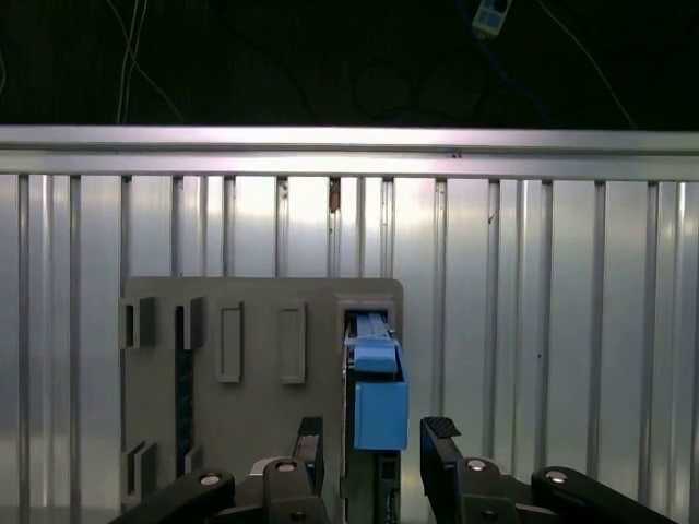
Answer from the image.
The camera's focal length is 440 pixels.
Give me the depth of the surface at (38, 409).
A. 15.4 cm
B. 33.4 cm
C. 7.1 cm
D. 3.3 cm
B. 33.4 cm
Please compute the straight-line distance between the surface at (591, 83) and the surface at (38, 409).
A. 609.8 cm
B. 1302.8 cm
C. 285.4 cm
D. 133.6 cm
D. 133.6 cm
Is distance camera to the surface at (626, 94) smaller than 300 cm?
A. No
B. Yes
B. Yes
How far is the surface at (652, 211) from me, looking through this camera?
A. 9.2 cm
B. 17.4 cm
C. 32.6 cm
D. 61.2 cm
C. 32.6 cm
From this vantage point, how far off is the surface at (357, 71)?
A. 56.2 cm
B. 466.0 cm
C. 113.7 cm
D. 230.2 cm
C. 113.7 cm
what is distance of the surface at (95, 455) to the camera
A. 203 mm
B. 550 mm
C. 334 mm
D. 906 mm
C. 334 mm
